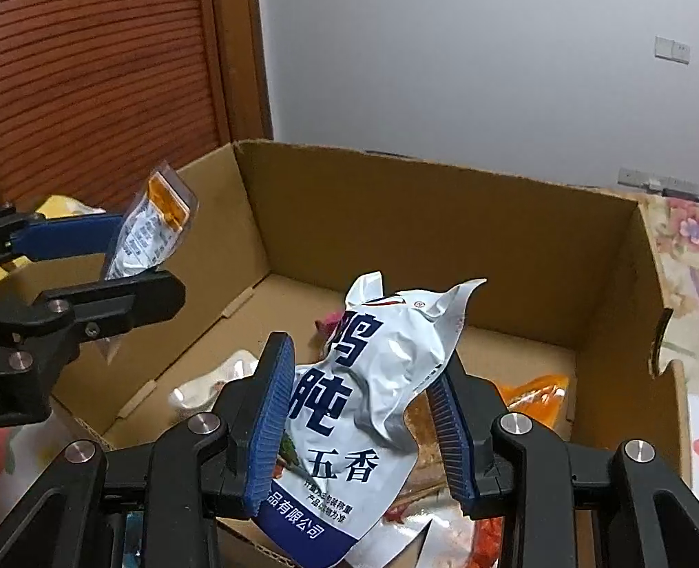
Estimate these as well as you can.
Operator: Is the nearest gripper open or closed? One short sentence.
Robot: It is closed around a white packet.
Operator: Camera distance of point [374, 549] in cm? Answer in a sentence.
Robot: Relative to the camera, point [374, 549] sits at a depth of 16.8 centimetres.
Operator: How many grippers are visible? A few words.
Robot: Two grippers
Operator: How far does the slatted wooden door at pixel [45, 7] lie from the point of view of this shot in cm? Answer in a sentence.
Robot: The slatted wooden door at pixel [45, 7] sits 52.4 centimetres from the camera.
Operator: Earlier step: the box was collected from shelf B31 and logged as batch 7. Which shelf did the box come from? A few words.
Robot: Shelf B31
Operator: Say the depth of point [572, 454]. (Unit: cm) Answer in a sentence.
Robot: Relative to the camera, point [572, 454] sits at a depth of 7.2 centimetres.
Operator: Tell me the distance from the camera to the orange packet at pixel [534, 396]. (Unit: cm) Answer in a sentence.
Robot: The distance between the lens and the orange packet at pixel [534, 396] is 22.9 centimetres.
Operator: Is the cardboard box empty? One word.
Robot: No
